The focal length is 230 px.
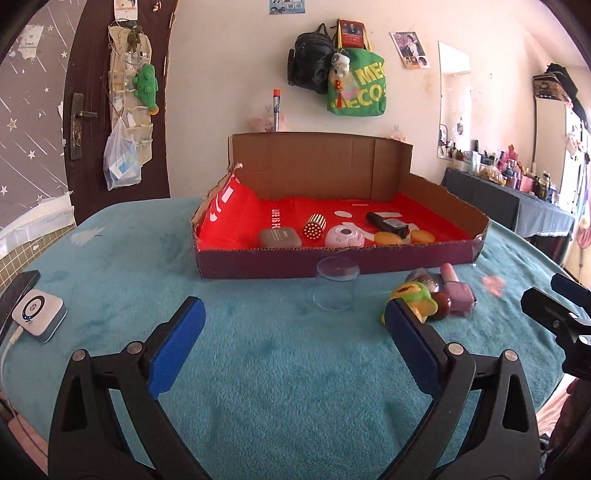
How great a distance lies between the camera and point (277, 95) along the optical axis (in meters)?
1.00

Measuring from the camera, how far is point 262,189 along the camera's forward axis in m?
0.44

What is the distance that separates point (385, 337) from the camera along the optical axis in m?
0.16

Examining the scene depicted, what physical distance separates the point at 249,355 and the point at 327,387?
5.8cm

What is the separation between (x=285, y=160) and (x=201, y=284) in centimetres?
29.3

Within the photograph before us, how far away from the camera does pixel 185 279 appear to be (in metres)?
0.22

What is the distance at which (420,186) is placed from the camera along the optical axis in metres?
0.38

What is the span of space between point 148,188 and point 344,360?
1294 millimetres

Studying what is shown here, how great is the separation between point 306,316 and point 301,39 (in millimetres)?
1151

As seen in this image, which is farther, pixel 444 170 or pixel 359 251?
pixel 444 170

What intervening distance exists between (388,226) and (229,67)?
4.212 feet

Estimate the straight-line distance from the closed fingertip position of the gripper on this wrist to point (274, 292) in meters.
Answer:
0.08

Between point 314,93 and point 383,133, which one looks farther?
point 383,133

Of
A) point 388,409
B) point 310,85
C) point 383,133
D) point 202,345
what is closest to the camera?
point 388,409

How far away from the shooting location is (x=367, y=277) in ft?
0.77

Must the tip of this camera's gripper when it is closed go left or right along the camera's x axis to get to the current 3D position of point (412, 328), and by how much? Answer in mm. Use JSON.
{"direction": "right", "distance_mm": 51}

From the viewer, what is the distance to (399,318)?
0.09 metres

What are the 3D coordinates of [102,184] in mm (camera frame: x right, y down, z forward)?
(-791, -212, 680)

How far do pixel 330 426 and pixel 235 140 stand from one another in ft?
1.43

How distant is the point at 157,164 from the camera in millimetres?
1126

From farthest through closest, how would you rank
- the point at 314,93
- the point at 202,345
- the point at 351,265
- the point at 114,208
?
1. the point at 314,93
2. the point at 114,208
3. the point at 351,265
4. the point at 202,345

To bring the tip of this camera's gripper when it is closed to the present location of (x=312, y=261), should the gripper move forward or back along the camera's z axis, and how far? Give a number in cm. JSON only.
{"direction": "forward", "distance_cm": 8.1}

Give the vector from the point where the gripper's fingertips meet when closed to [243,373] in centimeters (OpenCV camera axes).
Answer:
(-3.3, 5.6, -0.2)

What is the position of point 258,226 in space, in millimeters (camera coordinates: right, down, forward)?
(-52, -14, 331)

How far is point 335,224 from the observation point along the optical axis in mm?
342

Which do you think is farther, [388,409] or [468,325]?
[468,325]

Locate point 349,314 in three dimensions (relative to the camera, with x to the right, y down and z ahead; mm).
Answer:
(48, 68, 183)
